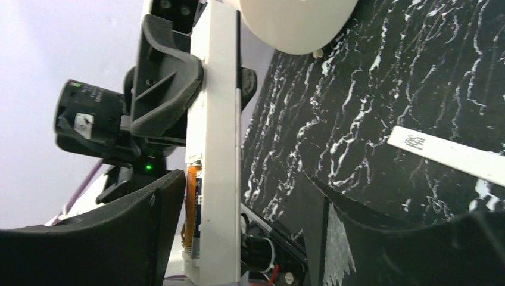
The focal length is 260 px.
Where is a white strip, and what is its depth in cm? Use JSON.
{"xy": [477, 162], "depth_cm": 27.9}
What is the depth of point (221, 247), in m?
0.12
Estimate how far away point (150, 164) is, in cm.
29.8
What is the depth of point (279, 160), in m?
0.59
